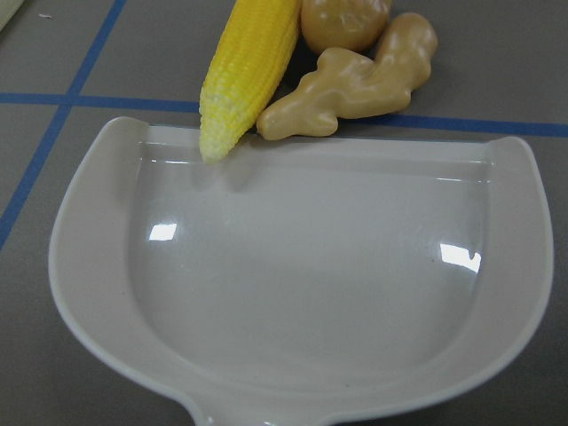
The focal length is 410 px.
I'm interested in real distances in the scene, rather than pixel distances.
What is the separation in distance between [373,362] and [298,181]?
11.0 centimetres

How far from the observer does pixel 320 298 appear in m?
0.213

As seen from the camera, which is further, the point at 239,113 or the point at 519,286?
the point at 239,113

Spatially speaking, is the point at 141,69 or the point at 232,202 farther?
the point at 141,69

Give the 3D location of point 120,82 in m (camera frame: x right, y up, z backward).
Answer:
(-0.121, 0.098, -0.304)

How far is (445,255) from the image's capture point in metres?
0.219

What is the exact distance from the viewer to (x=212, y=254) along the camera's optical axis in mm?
229

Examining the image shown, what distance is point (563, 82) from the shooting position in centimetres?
27.3

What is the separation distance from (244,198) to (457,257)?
123 mm

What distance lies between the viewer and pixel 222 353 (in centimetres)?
20.3

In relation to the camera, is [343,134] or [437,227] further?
[343,134]

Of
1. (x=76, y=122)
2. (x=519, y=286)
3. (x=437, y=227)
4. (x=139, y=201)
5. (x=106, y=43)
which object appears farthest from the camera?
(x=106, y=43)

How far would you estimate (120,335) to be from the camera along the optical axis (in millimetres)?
192

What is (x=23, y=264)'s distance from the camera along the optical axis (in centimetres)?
23.7

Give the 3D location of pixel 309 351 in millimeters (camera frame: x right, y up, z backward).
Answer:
(12, -66, -200)

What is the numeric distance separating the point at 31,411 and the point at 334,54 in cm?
25.5

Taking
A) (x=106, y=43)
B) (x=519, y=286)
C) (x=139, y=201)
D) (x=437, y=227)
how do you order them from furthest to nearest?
(x=106, y=43) > (x=139, y=201) > (x=437, y=227) > (x=519, y=286)

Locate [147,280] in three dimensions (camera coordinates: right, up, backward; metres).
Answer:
(-0.074, -0.036, -0.225)

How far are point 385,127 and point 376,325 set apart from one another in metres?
0.128

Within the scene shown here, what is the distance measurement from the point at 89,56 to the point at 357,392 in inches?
12.07

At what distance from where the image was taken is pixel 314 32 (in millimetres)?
267

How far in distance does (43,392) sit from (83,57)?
0.803 feet

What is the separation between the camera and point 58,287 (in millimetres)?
178
